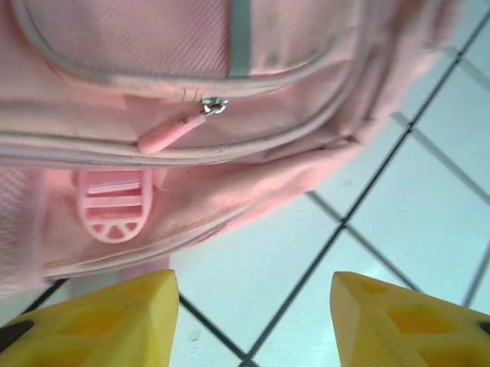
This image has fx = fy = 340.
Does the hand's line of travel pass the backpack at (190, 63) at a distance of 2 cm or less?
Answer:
no
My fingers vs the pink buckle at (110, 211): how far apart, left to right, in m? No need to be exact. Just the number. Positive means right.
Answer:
-0.07
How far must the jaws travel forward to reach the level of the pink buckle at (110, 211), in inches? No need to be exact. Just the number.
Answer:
2
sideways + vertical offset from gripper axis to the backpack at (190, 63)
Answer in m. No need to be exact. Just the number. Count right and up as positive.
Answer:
-0.03, 0.05
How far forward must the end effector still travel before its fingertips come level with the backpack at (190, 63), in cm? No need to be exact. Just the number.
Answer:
7
